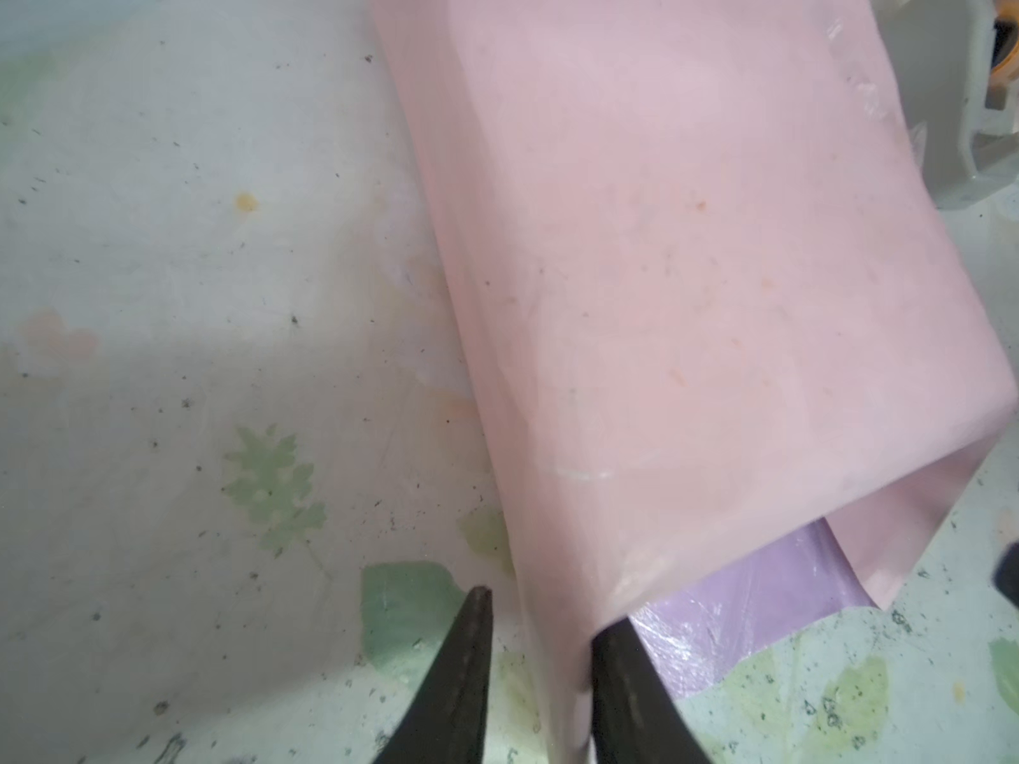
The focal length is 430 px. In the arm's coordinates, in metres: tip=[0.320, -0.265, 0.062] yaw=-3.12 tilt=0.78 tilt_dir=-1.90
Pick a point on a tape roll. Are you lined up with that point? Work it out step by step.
Tape roll: at (1018, 25)
Spot straight below the gripper: (489, 574)
Gap right in the picture ≈ 0.267 m
Gap up in the picture ≈ 0.249 m
Picture right, in the arm's axes = (cos(yaw), sin(yaw)) = (cos(-3.12), sin(-3.12)) = (-1.000, -0.022)
Picture up, in the arm's axes = (-sin(yaw), cos(yaw)) = (0.022, -1.000)
Move = gap right · picture right + gap up · picture up = 0.267 · (-1.000, -0.022) + 0.249 · (0.022, -1.000) = (-0.262, -0.255) m
New position = tip + move = (0.320, -0.265) + (-0.262, -0.255) = (0.058, -0.520) m
Length of the move = √((-0.262)² + (-0.255)²) = 0.366 m
Lined up (within 0.02 m)? 0.366 ≥ 0.02, so no
